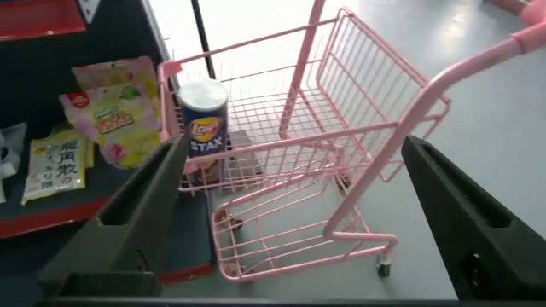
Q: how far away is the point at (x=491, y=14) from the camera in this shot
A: It's roughly 95.8 inches from the lens.
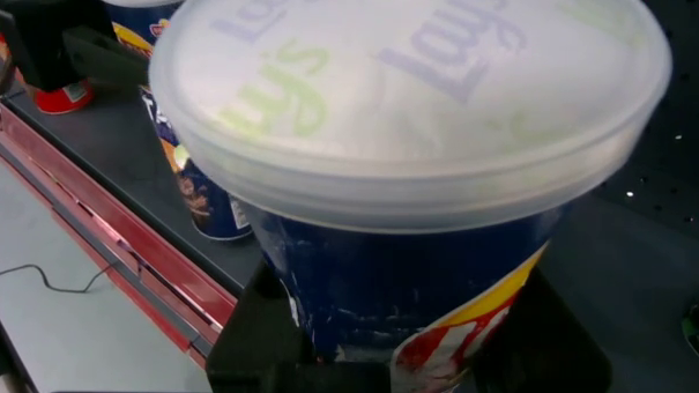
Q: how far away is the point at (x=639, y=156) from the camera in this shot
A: It's roughly 12.8 inches from the lens.
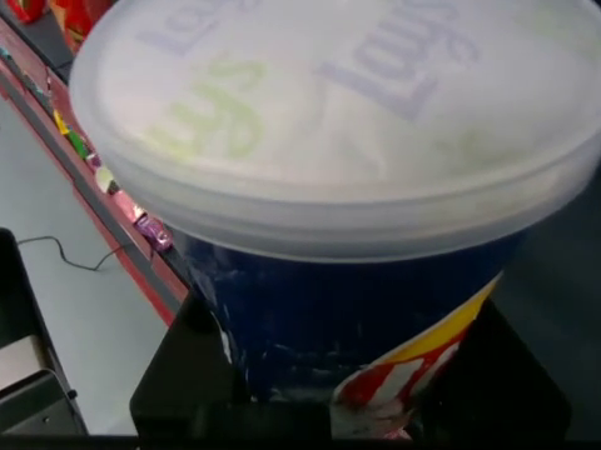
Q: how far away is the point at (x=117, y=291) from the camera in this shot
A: It's roughly 51.9 inches from the lens.
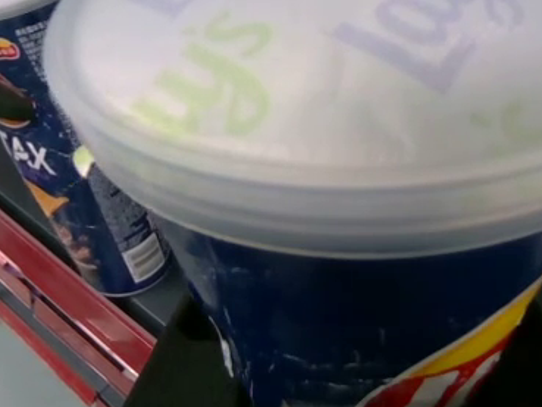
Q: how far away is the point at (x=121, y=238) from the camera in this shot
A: It's roughly 10.9 inches from the lens.
